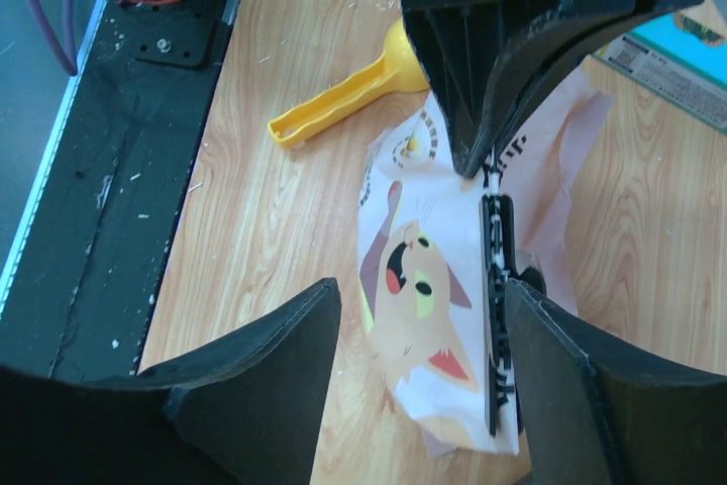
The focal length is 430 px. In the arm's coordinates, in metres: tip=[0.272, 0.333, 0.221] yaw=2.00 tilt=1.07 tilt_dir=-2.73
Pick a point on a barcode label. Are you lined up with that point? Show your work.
Barcode label: at (682, 86)
Where the gripper would land if lowered straight down: (408, 305)
Gap right in the image ≈ 0.224 m
Gap up in the image ≈ 0.182 m
Image right, in the arm's axes = (cos(yaw), sin(yaw)) = (cos(2.00), sin(2.00)) = (-0.416, 0.909)
Image up, in the arm's axes = (-sin(yaw), cos(yaw)) = (-0.909, -0.416)
Move = gap right * image right + gap up * image up = 0.224 * (-0.416, 0.909) + 0.182 * (-0.909, -0.416) = (-0.259, 0.128) m
New position = tip + move = (0.272, 0.333) + (-0.259, 0.128) = (0.013, 0.461) m
Length of the move = sqrt((-0.259)^2 + 0.128^2) = 0.289 m
Lined up (within 0.02 m)? 0.289 >= 0.02, so no
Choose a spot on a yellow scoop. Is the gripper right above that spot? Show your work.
Yellow scoop: at (394, 73)
Where the gripper would land if lowered straight down: (408, 305)
Gap right in the image ≈ -0.013 m
Gap up in the image ≈ 0.194 m
Image right, in the arm's axes = (cos(yaw), sin(yaw)) = (cos(2.00), sin(2.00)) = (-0.416, 0.909)
Image up, in the arm's axes = (-sin(yaw), cos(yaw)) = (-0.909, -0.416)
Move = gap right * image right + gap up * image up = -0.013 * (-0.416, 0.909) + 0.194 * (-0.909, -0.416) = (-0.171, -0.093) m
New position = tip + move = (0.272, 0.333) + (-0.171, -0.093) = (0.101, 0.240) m
Length of the move = sqrt((-0.171)^2 + (-0.093)^2) = 0.195 m
Lined up (within 0.02 m)? 0.195 >= 0.02, so no
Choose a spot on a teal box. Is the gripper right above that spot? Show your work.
Teal box: at (721, 80)
Where the gripper would land if lowered straight down: (408, 305)
Gap right in the image ≈ 0.239 m
Gap up in the image ≈ 0.173 m
Image right, in the arm's axes = (cos(yaw), sin(yaw)) = (cos(2.00), sin(2.00)) = (-0.416, 0.909)
Image up, in the arm's axes = (-sin(yaw), cos(yaw)) = (-0.909, -0.416)
Move = gap right * image right + gap up * image up = 0.239 * (-0.416, 0.909) + 0.173 * (-0.909, -0.416) = (-0.257, 0.145) m
New position = tip + move = (0.272, 0.333) + (-0.257, 0.145) = (0.015, 0.478) m
Length of the move = sqrt((-0.257)^2 + 0.145^2) = 0.295 m
Lined up (within 0.02 m)? 0.295 >= 0.02, so no
